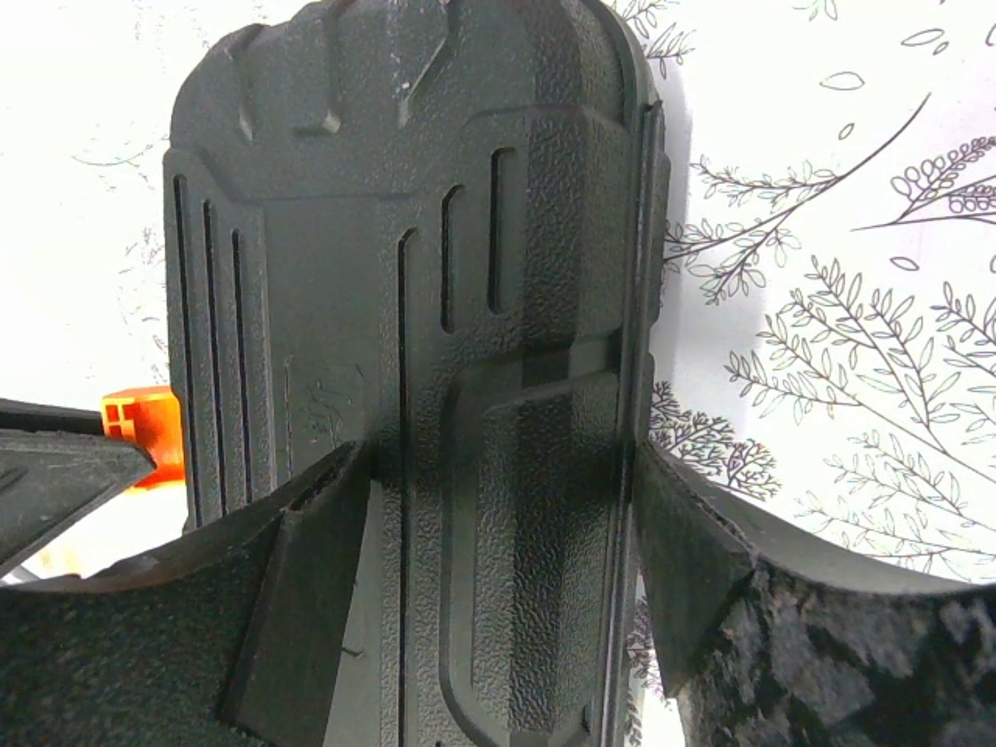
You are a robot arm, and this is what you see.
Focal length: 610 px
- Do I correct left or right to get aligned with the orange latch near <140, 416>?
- left
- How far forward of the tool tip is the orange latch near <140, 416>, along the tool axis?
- 0.040 meters
